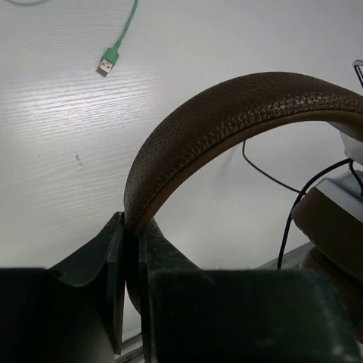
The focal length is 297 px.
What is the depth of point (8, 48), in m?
0.280
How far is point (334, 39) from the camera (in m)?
0.496
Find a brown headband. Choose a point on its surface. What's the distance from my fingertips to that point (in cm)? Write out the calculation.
Where the fingertips would meet: pixel (133, 218), depth ≈ 14.9 cm
Brown headband: pixel (241, 105), depth ≈ 10.1 cm
Forward = object depth - fingertip depth = 10.1 - 14.9 = -4.8 cm
Right of the fingertips ≈ 3.9 cm
Down from the fingertips ≈ -4.4 cm
Total distance = √(forward² + right² + down²) = √((-4.8)² + 3.9² + (-4.4)²) = 7.6 cm
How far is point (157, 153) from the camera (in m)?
0.112
